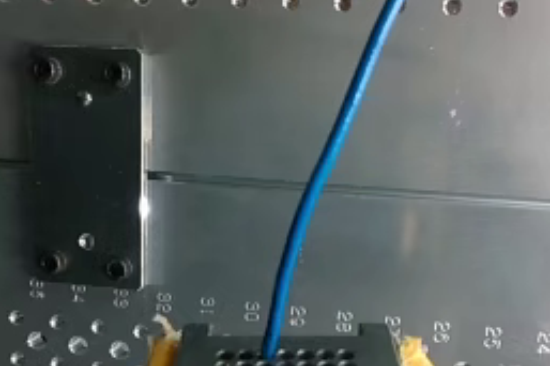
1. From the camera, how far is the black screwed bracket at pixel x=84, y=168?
About 10.7 in.
